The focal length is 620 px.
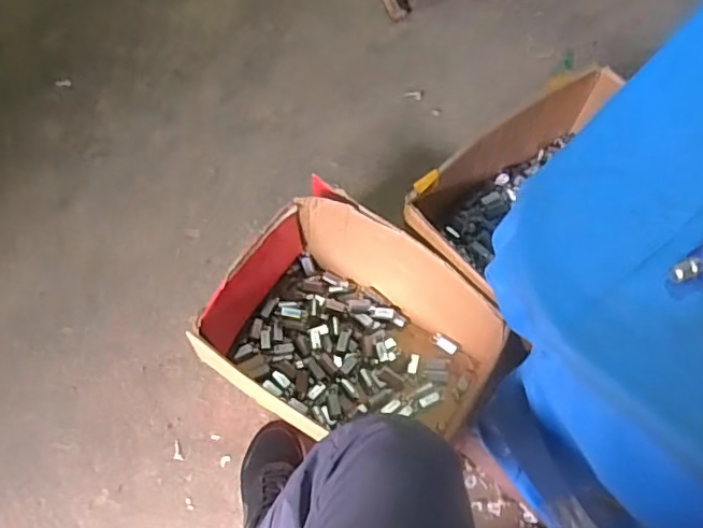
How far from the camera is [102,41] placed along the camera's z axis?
4.180 feet

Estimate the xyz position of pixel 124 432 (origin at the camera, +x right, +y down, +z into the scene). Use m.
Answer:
(-0.358, 0.266, 0.943)

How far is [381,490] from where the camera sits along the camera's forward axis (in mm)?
457

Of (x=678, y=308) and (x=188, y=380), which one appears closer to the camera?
(x=678, y=308)

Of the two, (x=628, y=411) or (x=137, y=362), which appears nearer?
(x=628, y=411)

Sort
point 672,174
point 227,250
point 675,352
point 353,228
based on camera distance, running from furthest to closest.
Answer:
point 227,250 → point 353,228 → point 672,174 → point 675,352

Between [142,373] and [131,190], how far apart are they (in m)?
0.36

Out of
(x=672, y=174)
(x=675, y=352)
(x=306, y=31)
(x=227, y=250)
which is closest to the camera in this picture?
(x=675, y=352)

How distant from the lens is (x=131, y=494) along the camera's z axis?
904mm

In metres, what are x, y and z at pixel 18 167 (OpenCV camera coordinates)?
(-0.614, -0.176, 1.150)

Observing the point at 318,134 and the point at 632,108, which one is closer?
the point at 632,108

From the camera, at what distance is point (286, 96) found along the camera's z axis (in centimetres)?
121.4

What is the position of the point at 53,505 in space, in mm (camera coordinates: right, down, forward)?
(-452, 366, 897)

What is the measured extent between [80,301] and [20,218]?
19.7 centimetres

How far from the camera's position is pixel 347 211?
0.93 m

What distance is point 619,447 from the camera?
1.235 ft

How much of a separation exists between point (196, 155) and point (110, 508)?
640 millimetres

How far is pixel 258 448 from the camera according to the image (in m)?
0.91

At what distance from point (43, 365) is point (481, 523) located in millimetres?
745

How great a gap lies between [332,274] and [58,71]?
696mm

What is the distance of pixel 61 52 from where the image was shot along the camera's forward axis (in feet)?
4.14

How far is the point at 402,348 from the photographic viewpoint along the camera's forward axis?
3.233 feet

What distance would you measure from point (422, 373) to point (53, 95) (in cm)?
88.6
